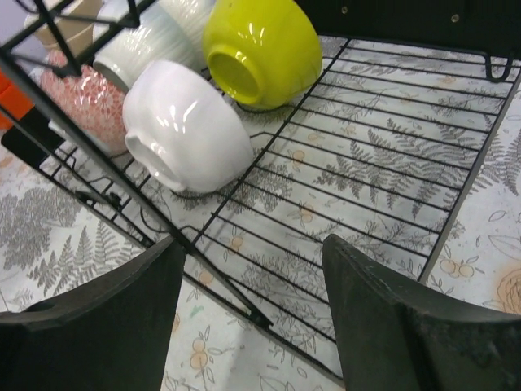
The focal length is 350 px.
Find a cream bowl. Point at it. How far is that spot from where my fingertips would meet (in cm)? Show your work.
Where the fingertips would meet: at (251, 243), depth ≈ 14.9 cm
Cream bowl: at (186, 138), depth ≈ 23.5 cm
Ahead = object depth - fingertip depth = 23.5 - 14.9 = 8.6 cm
Right of the fingertips ≈ -4.4 cm
Down from the fingertips ≈ -5.9 cm
Straight-line distance = √(ahead² + right² + down²) = √(8.6² + (-4.4)² + (-5.9)²) = 11.3 cm
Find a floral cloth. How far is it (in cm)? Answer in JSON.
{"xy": [6, 244], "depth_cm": 37.2}
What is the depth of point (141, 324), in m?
0.097
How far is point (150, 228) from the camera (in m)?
0.321
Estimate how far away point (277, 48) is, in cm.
27.1
